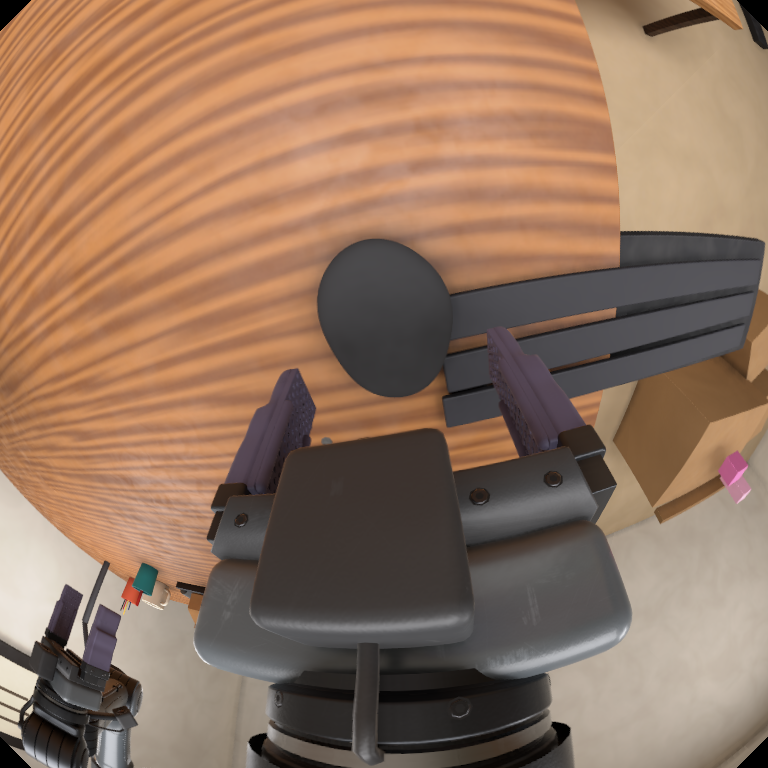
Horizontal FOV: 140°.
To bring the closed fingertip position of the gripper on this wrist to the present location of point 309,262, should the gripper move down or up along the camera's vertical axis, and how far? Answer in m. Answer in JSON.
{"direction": "up", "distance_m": 0.077}

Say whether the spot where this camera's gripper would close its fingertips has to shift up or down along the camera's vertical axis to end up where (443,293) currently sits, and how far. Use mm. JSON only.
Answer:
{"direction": "up", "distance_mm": 50}

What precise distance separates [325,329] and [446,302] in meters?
0.080

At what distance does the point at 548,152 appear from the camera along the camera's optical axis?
0.150 metres

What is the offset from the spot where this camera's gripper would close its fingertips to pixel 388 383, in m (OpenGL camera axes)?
(-0.002, -0.006, -0.071)

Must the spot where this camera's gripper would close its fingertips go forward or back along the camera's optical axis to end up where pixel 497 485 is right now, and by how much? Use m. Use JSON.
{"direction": "back", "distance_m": 0.093}

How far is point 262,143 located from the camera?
150 mm

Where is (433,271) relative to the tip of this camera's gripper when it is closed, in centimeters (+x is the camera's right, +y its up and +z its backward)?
(2.4, 6.2, -2.3)

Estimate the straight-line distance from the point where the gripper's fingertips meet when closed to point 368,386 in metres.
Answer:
0.080

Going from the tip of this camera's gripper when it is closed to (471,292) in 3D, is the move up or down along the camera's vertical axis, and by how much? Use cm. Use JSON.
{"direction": "up", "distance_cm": 5.6}

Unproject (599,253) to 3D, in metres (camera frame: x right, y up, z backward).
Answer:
(0.167, 0.101, -0.189)

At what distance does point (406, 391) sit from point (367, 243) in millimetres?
115

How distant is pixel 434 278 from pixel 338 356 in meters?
0.085

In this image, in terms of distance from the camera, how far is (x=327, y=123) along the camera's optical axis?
0.146 metres

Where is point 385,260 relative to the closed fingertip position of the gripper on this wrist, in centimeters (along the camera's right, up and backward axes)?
(-0.5, 6.4, -1.2)

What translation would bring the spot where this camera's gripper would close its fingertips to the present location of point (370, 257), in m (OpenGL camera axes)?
(-0.013, 0.066, -0.011)

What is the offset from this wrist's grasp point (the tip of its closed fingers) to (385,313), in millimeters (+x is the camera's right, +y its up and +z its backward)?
(-5, 36, -28)

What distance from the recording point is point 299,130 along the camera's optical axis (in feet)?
0.484

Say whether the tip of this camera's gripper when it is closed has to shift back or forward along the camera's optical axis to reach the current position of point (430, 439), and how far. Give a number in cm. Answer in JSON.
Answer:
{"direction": "back", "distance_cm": 10.5}

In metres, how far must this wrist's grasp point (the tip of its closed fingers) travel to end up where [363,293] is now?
0.054
